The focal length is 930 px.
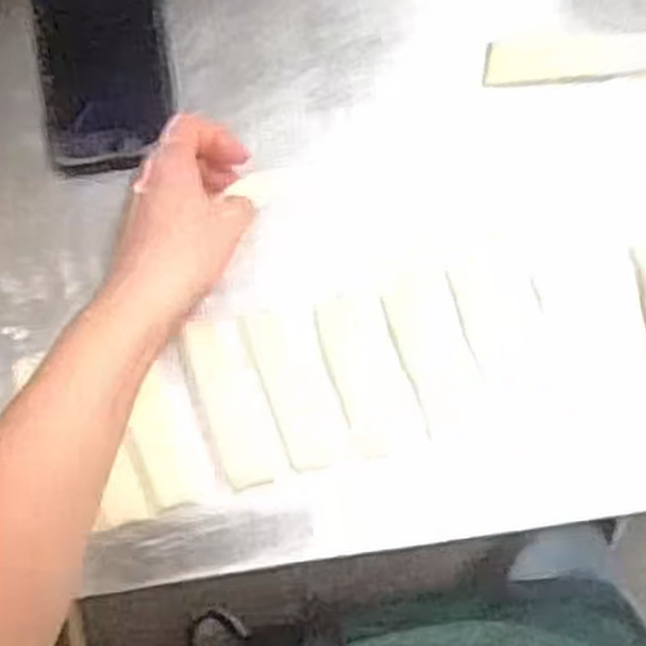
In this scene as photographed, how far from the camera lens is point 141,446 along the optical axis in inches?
20.82

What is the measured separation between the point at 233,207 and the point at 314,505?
18.2cm

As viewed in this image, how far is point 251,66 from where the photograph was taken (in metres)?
0.578

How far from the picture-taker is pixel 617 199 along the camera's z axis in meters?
0.562

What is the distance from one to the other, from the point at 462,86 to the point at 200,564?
1.069ft

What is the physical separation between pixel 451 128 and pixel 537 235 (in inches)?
3.21

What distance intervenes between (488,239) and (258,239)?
133 mm

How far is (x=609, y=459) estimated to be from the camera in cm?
54.8

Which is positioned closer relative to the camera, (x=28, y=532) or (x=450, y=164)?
(x=28, y=532)

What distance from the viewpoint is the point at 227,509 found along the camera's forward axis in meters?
0.534

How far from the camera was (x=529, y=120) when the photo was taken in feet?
1.861

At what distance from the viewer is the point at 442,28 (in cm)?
58.1

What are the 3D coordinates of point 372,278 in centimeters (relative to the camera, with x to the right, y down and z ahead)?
(2.9, -2.5, 54.4)

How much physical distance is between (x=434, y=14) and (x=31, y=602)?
41.9cm

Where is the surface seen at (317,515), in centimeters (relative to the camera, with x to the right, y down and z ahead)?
(-0.3, 11.4, 54.5)

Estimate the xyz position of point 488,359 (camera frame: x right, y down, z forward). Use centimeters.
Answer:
(9.7, 2.2, 55.2)

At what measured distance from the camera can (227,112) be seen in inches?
22.43

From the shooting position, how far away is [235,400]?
1.748 ft

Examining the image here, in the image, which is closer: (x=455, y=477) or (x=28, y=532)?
(x=28, y=532)

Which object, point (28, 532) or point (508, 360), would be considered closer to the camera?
point (28, 532)

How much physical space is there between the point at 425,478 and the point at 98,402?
22.6 centimetres
